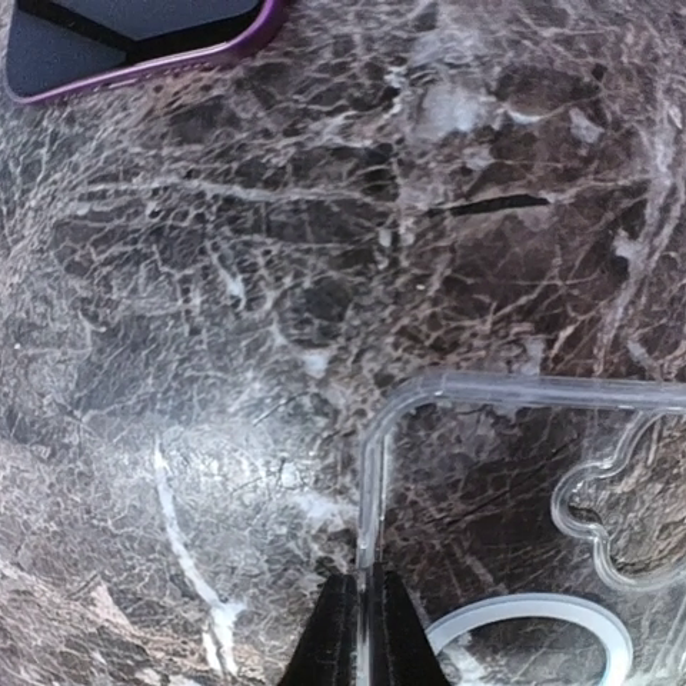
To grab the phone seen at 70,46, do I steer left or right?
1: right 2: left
2
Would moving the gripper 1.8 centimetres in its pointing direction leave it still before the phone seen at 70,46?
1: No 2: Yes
2
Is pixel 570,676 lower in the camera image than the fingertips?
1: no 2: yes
2
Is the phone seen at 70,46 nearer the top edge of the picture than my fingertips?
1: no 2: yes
2
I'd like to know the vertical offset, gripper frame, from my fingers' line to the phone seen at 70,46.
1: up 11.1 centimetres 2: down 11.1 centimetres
1
